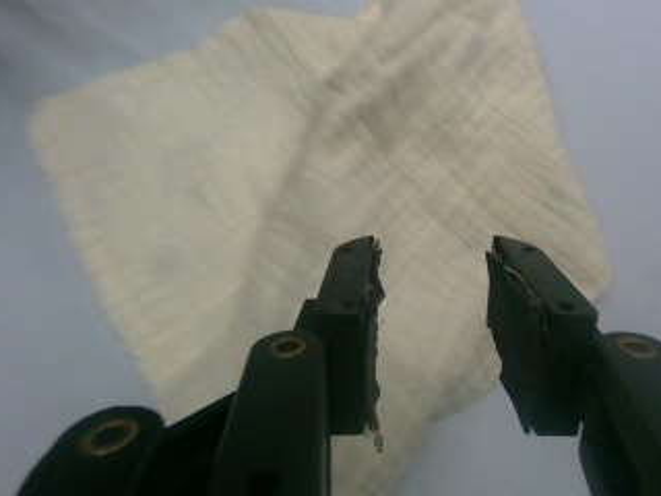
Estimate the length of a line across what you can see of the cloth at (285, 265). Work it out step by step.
Physical size ≈ 23.1 cm
Endpoints: (119, 334), (562, 151)
Size in the image = √((562 - 119)² + (334 - 151)²) = 479 px
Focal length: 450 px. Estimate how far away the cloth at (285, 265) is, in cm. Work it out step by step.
Distance = focal length × physical size / size in the image = 450 × 23.1 / 479 = 21.7 cm
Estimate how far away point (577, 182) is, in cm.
23.2
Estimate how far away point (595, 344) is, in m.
0.07
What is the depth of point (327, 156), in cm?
23.3
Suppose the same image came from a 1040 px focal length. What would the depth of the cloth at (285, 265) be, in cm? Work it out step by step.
Distance = focal length × physical size / size in the image = 1040 × 23.1 / 479 = 50.2 cm
